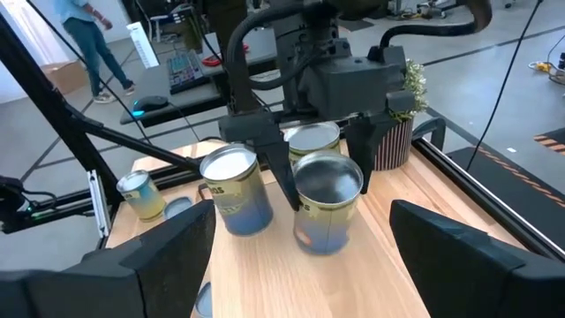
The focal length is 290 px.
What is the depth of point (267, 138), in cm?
24.5
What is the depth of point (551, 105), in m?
2.139
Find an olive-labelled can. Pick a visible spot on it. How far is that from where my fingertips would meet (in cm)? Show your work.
Where the fingertips would meet: at (307, 210), depth ~ 10.9 cm
Olive-labelled can: at (230, 164), depth ~ 33.2 cm
Ahead = object depth - fingertip depth = 33.2 - 10.9 = 22.3 cm
Right of the fingertips ~ -6.8 cm
Down from the fingertips ~ -1.5 cm
Total distance = sqrt(ahead**2 + right**2 + down**2) = sqrt(22.3**2 + (-6.8)**2 + (-1.5)**2) = 23.4 cm
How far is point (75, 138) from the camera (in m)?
0.598
